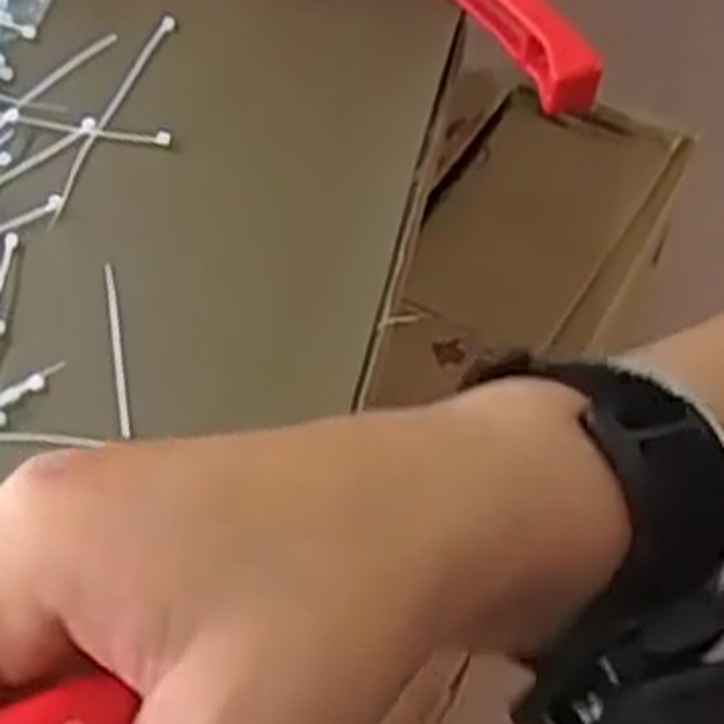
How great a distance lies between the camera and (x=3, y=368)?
16.95 inches

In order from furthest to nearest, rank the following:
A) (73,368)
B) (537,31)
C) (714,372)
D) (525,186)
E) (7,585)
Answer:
(525,186), (537,31), (73,368), (714,372), (7,585)

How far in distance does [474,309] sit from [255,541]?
0.996m

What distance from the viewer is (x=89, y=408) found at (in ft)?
1.352

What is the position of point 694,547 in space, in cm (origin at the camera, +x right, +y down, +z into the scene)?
(6.7, 3.7, 27.0)

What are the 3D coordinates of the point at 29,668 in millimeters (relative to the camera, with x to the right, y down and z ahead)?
(-52, 48, 207)

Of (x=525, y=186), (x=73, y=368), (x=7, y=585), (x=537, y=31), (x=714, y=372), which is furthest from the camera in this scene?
(x=525, y=186)

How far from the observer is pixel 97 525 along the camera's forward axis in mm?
205

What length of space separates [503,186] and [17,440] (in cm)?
75.3

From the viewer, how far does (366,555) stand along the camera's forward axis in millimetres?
212

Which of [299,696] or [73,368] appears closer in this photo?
[299,696]

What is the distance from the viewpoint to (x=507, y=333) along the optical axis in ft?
3.963

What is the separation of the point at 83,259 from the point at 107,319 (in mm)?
32

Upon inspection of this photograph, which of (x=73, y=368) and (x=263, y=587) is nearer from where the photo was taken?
(x=263, y=587)

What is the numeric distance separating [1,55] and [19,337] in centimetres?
13.6

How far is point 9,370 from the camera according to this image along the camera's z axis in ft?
1.411

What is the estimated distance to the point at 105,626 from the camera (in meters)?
0.201

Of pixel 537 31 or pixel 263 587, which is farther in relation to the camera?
pixel 537 31

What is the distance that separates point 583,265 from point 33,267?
80.2 cm

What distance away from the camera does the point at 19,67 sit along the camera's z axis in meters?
0.513

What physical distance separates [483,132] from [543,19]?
583 millimetres

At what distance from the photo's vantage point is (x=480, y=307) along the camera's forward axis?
1191 millimetres

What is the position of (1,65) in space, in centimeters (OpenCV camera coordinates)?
(-13.8, -11.3, 50.9)
